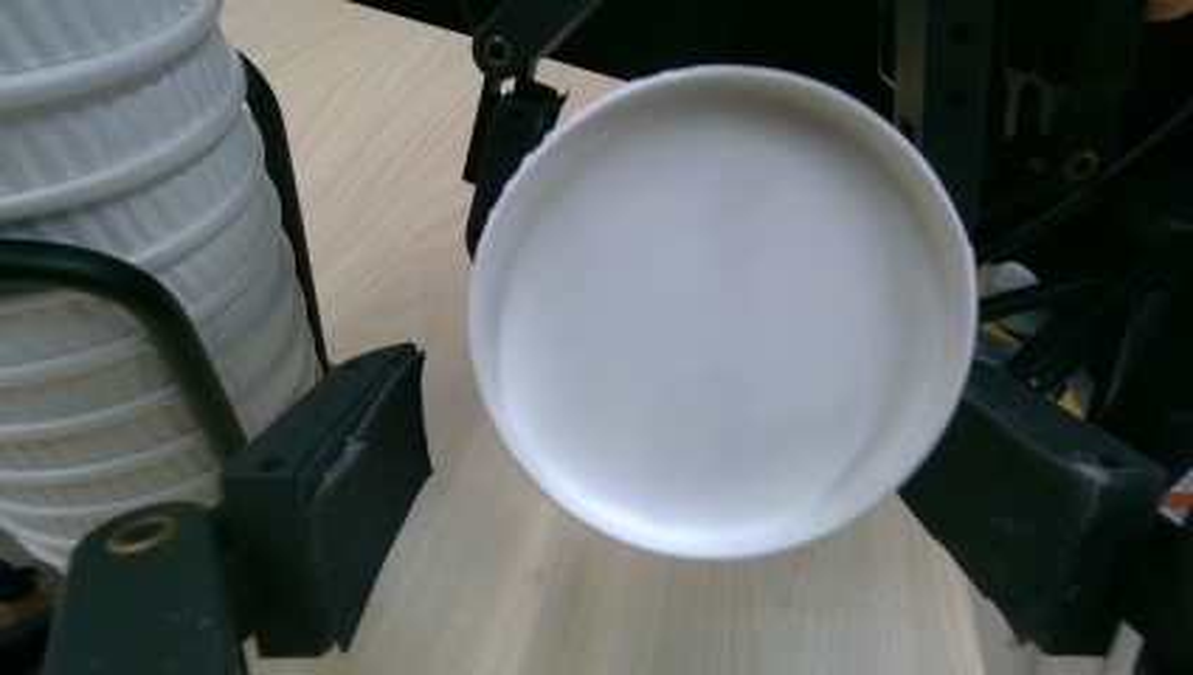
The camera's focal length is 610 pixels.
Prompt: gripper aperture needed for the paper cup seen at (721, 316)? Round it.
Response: 2 inches

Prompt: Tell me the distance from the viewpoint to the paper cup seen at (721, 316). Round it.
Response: 3 inches

